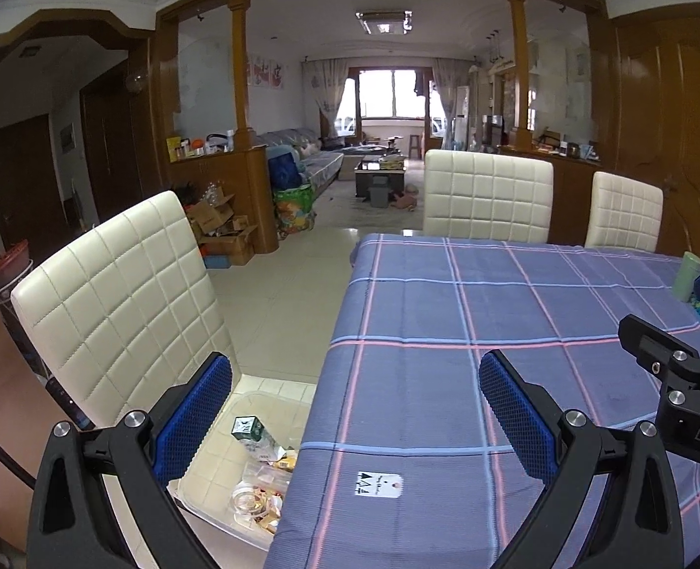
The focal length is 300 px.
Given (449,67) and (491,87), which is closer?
(491,87)

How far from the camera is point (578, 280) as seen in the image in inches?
20.15

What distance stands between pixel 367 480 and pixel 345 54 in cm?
614.8

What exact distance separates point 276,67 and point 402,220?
3.356 meters

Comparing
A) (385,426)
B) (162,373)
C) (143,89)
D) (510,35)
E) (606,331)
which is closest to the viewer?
(385,426)

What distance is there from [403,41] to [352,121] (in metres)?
1.908

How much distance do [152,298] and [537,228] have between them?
3.153 feet

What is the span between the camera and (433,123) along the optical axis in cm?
509.3

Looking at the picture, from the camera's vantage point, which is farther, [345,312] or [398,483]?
[345,312]

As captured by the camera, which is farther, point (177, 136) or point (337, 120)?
point (337, 120)

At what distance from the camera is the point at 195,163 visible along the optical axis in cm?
207.6

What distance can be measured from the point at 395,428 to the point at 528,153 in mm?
2107

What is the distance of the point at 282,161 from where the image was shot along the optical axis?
2589 millimetres

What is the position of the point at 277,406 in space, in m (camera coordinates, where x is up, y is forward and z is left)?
(-0.287, 0.656, 0.170)

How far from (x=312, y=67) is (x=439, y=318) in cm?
615.8

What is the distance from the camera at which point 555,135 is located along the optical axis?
1.840 metres

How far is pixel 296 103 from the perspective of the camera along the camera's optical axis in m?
4.788

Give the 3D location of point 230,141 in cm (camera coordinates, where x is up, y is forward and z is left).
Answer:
(109.1, 203.0, 93.1)

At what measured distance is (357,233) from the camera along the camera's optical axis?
2.696m

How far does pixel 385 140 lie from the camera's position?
17.280ft

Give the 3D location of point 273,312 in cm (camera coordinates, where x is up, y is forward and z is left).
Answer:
(-16.6, 175.0, 45.0)

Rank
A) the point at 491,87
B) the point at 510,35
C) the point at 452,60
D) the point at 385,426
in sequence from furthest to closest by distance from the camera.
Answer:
the point at 452,60
the point at 491,87
the point at 510,35
the point at 385,426

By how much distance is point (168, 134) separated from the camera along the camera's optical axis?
1.982 meters
